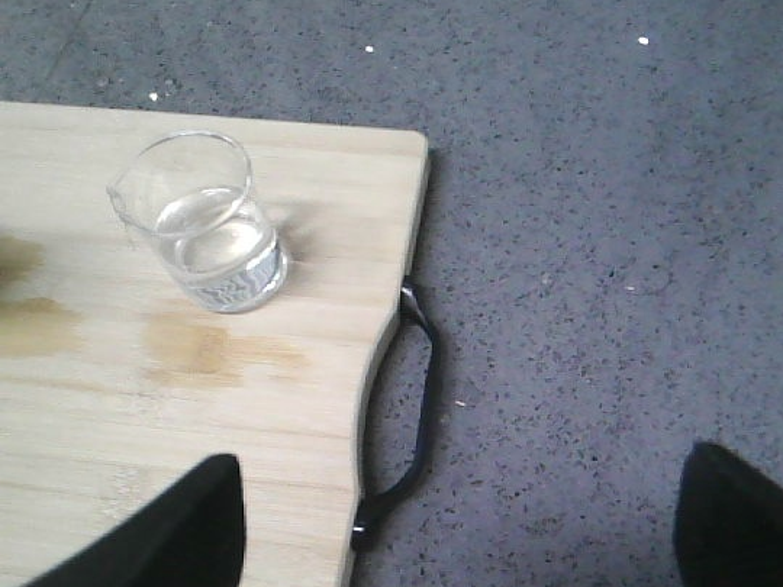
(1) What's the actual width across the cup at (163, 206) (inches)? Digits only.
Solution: 1.8
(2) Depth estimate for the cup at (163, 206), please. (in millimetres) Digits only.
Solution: 267
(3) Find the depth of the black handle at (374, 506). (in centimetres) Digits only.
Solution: 25.7
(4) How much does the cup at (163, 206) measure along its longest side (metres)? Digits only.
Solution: 0.072
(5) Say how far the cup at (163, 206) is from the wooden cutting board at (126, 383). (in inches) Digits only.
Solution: 2.9
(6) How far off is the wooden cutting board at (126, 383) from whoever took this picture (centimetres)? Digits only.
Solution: 28.3
